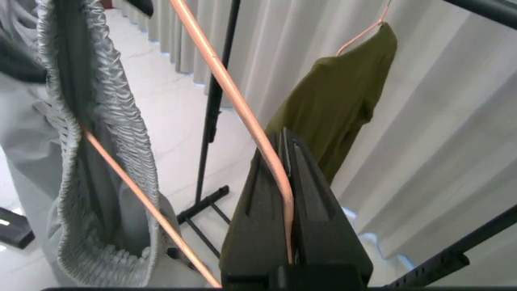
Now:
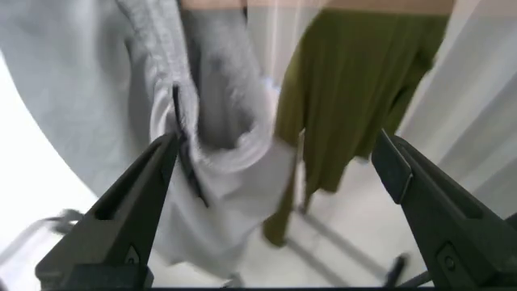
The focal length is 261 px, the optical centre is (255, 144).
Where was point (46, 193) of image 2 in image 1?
out of view
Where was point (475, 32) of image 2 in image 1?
[415, 107]
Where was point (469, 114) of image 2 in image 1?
[405, 174]
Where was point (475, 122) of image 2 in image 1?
[409, 182]
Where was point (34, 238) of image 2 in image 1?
out of view
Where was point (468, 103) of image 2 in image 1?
[405, 164]
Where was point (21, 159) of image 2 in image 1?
out of view
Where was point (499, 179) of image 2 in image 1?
[423, 235]
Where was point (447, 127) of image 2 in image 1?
[388, 182]
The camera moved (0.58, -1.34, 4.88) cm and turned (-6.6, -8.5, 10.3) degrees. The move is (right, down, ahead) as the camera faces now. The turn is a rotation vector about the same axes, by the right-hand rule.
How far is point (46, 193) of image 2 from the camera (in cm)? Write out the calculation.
In image 1: out of view, so can't triangulate
Depth ~ 125.3 cm
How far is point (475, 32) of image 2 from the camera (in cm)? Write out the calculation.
In image 1: (415, 107)
Lens distortion: too large to triangulate
Depth ~ 84.4 cm
